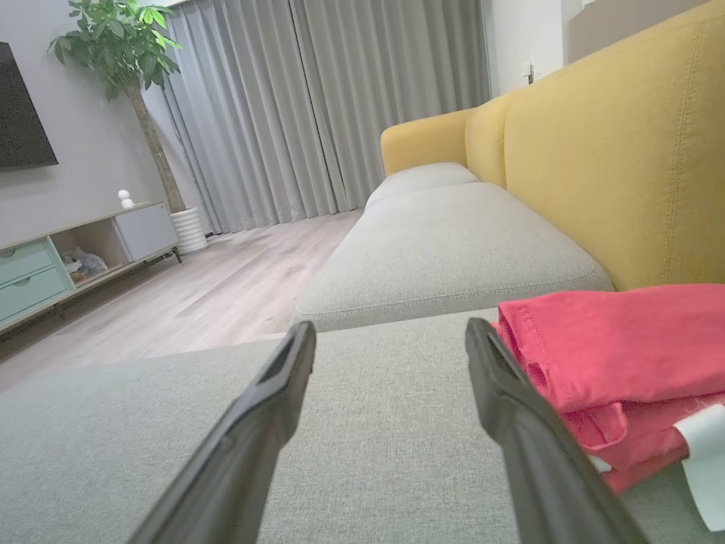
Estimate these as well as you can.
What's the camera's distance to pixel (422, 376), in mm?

Roughly 313 millimeters.

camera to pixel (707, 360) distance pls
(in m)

Roughly 0.182 meters.

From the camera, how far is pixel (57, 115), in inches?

Roughly 103.6 inches.

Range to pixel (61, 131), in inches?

Roughly 104.2 inches.

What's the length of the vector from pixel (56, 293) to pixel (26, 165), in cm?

Roughly 84.2 centimeters.

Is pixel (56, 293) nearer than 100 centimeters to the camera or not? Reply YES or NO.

NO.

